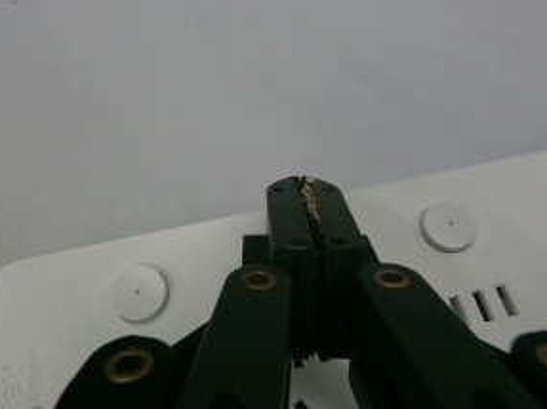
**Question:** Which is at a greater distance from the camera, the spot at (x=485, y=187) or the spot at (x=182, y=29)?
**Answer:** spot at (x=182, y=29)

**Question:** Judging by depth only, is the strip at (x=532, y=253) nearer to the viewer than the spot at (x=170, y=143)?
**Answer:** Yep.

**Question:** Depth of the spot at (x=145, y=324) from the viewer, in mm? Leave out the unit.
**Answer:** 103

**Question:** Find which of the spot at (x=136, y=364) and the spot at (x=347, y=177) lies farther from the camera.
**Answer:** spot at (x=347, y=177)

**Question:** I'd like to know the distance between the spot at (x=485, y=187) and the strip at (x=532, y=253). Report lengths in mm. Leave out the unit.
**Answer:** 22

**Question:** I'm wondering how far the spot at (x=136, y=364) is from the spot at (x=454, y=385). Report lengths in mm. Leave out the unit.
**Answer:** 41

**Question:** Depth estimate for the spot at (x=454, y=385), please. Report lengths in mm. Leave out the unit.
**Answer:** 50

